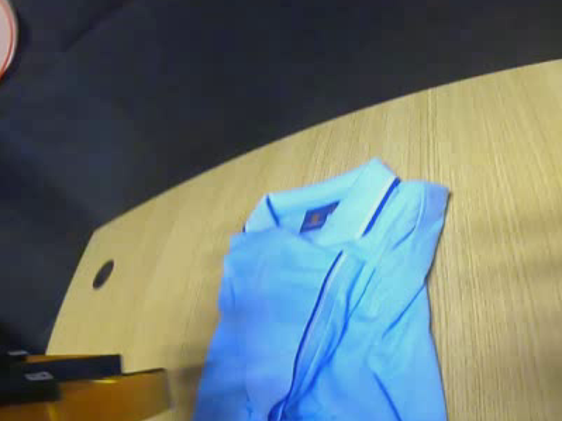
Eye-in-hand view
Input: What's the distance between the spot at [320, 151] and the spot at [350, 37]? (Unit: centimeters) Return JSON.
Output: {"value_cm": 15.7}
Input: How far away does the spot at [350, 37] sit from the point where this was shot? (Unit: centimeters) Return JSON.
Output: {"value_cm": 46.1}
Input: Please verify whether the lens is less than 100 centimetres from the spot at [320, 151]. Return JSON.
Output: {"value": true}
Input: How far off is the spot at [331, 352] from whoever took this picture? (Unit: centimeters) Return JSON.
Output: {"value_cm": 30.3}
Input: Now find how far the spot at [155, 193] is from the spot at [331, 352]. (Unit: centimeters) Return JSON.
Output: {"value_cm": 51.9}
